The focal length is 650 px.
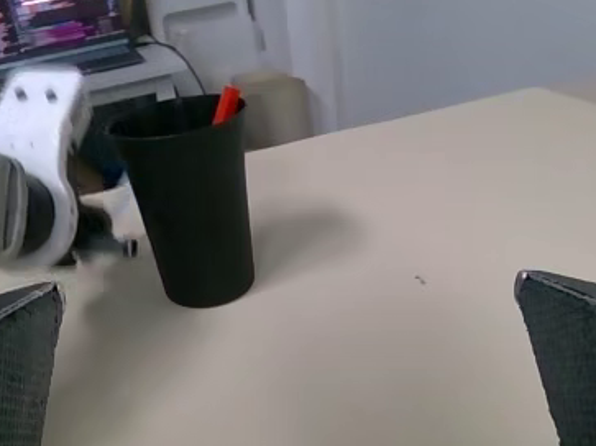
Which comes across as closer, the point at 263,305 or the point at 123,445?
the point at 123,445

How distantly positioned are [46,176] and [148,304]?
0.109 metres

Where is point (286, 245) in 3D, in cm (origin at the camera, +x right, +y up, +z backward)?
(-0.9, -1.6, -45.8)

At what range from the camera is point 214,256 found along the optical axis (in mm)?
383

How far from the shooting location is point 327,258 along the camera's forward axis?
0.436 meters

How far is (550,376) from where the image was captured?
96mm

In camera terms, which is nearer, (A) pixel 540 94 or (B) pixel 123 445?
(B) pixel 123 445

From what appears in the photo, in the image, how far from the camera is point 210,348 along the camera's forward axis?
14.06 inches

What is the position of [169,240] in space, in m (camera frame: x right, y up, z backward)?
(-0.075, -0.010, -0.373)

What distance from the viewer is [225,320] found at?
0.382 metres

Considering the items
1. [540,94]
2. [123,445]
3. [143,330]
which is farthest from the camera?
[540,94]

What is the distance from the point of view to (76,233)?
38.3 centimetres

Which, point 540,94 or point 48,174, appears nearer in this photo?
point 48,174

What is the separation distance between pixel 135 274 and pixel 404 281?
18.1 cm

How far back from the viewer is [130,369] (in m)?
0.345

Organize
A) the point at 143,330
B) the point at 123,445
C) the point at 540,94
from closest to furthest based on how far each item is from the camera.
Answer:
the point at 123,445 → the point at 143,330 → the point at 540,94

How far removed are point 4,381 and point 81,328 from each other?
13.06 inches

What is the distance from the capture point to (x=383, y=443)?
280 millimetres

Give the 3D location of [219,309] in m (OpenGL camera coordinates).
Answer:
(-0.049, -0.053, -0.394)

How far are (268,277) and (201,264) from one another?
0.056 meters

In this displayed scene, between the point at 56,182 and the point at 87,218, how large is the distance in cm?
5.6

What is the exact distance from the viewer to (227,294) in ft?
1.299

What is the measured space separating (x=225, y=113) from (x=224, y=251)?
8.1cm
